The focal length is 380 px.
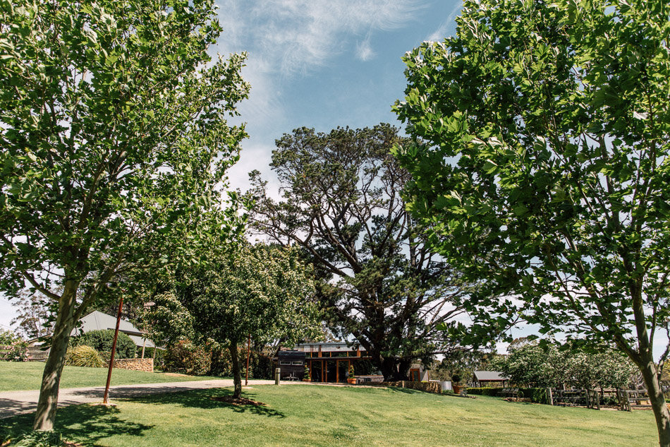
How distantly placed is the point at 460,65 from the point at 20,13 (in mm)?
6953

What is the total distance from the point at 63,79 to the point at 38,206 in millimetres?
2809

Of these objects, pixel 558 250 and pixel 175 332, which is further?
pixel 175 332

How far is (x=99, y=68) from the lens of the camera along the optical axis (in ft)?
22.1

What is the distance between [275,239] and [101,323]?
22.0m

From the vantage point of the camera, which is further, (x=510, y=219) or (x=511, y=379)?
(x=511, y=379)

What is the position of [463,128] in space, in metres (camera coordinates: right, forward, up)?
(1.38, 4.14, 1.02)

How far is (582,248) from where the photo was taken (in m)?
4.52

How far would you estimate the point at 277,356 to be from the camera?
34438 millimetres

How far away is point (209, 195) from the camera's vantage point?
28.2 feet

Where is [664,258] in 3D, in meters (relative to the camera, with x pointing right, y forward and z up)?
(3.47, 4.05, -0.36)

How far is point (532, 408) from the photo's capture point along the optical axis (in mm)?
22469

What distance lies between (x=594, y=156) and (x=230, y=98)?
8780 mm

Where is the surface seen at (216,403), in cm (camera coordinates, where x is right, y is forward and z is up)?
(-425, 1373, -643)

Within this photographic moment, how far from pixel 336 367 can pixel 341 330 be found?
45.3 ft

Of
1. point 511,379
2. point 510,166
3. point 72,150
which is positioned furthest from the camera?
point 511,379

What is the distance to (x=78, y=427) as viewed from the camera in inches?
346

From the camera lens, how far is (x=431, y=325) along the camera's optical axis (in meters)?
25.7

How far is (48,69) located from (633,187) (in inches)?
346

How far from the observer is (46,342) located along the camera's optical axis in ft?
25.9

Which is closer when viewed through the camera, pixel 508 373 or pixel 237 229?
pixel 237 229

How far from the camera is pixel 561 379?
30.1 m

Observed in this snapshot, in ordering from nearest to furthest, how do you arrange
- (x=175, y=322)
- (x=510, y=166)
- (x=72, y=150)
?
(x=510, y=166)
(x=72, y=150)
(x=175, y=322)
